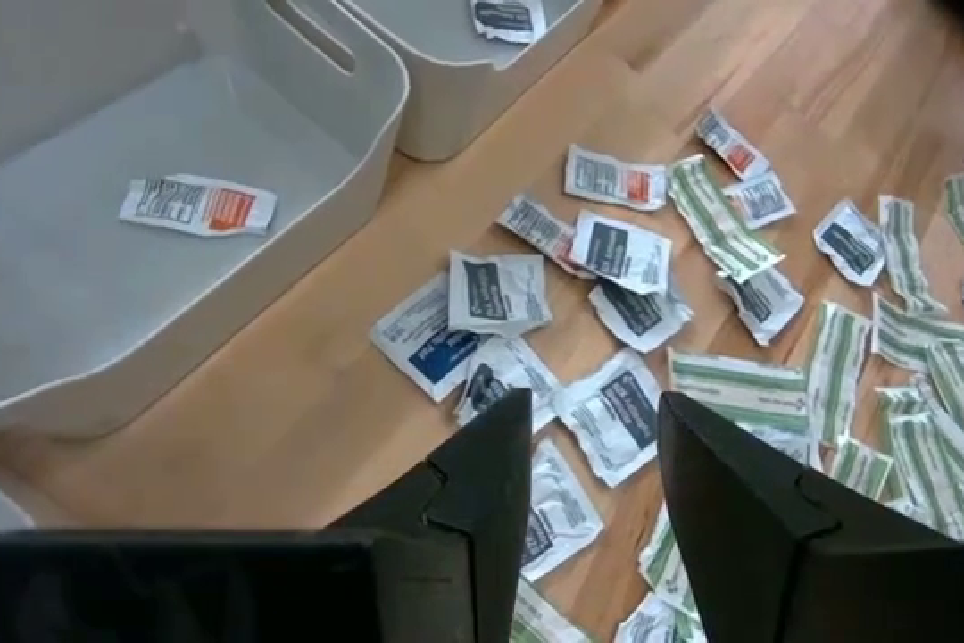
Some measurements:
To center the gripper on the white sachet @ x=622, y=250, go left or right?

Confirmed: right.

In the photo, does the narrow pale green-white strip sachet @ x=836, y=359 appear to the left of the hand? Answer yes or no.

no

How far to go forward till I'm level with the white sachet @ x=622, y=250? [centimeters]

Approximately 22.0 centimeters.

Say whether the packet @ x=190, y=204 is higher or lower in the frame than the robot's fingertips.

In the frame, the packet @ x=190, y=204 appears higher than the robot's fingertips.

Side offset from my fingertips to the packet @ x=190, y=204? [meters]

It comes to 0.177 meters to the left.

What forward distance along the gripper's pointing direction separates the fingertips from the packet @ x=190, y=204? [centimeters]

17.3 centimeters.

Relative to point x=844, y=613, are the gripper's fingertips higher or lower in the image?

The gripper's fingertips are higher in the image.

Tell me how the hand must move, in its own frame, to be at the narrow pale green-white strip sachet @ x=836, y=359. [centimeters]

Go 16.0 centimeters to the right, 8.0 centimeters down and 21.8 centimeters forward.

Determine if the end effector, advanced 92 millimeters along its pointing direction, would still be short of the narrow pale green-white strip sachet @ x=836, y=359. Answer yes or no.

yes

